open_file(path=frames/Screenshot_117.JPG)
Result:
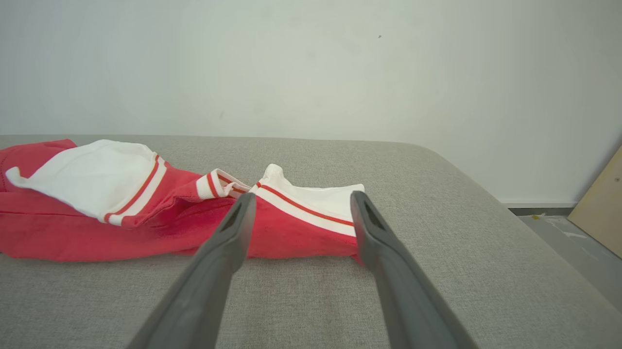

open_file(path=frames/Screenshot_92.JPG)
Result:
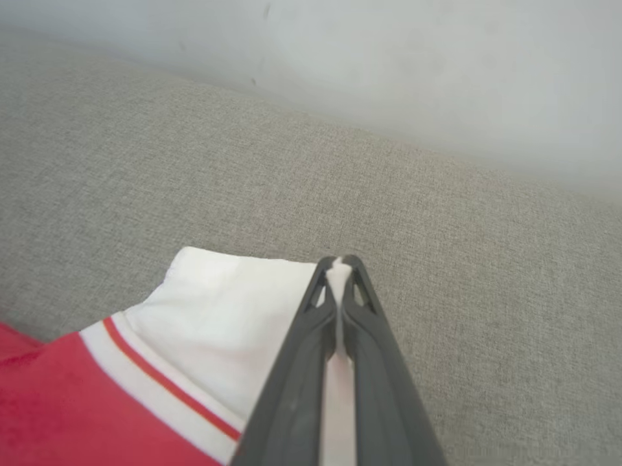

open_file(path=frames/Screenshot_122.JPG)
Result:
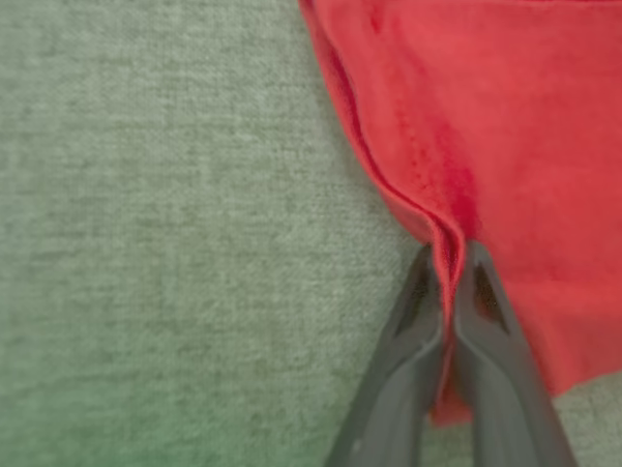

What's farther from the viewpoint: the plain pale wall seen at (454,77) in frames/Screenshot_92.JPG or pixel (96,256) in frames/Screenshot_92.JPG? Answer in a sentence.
That's the plain pale wall seen at (454,77) in frames/Screenshot_92.JPG.
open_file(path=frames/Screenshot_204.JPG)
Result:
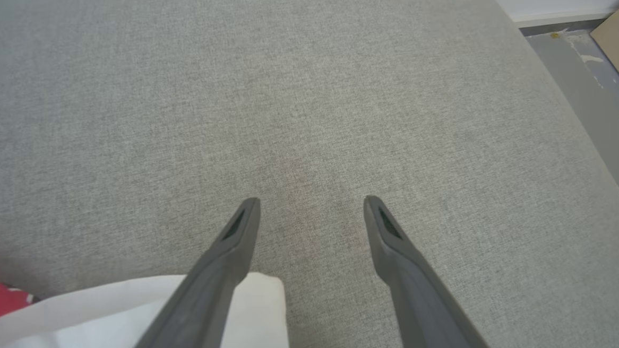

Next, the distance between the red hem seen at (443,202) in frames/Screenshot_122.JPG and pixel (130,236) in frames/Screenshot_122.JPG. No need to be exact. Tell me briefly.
Roughly 6 centimetres.
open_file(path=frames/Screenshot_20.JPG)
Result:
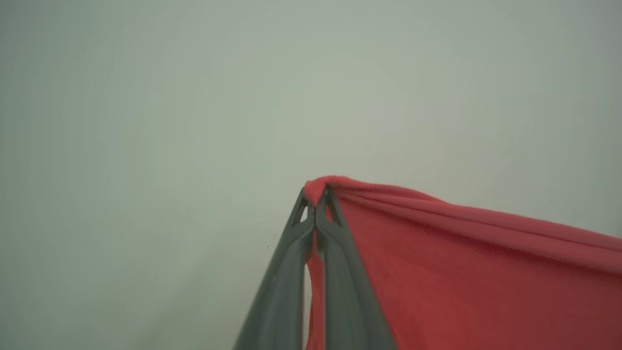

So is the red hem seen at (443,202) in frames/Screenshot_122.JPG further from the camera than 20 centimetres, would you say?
no
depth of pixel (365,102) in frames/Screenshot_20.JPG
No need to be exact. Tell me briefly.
40 centimetres or so.
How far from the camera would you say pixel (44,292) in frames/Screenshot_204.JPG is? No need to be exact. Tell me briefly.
Roughly 12 centimetres from the viewpoint.
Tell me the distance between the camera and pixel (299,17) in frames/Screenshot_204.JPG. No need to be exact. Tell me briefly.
21 centimetres from the camera.
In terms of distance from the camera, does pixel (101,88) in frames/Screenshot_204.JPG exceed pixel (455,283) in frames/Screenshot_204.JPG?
yes
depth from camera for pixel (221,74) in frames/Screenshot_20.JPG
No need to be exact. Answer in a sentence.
Its depth is about 33 centimetres.
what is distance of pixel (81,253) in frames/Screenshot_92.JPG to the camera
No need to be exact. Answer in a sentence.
The depth is 19 centimetres.
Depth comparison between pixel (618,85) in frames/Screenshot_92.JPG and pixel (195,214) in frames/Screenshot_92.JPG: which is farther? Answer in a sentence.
The farther one is pixel (618,85) in frames/Screenshot_92.JPG.
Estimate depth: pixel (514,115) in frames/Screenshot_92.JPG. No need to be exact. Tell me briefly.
Close to 30 centimetres.
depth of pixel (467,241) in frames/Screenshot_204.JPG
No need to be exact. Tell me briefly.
About 15 centimetres from the camera.
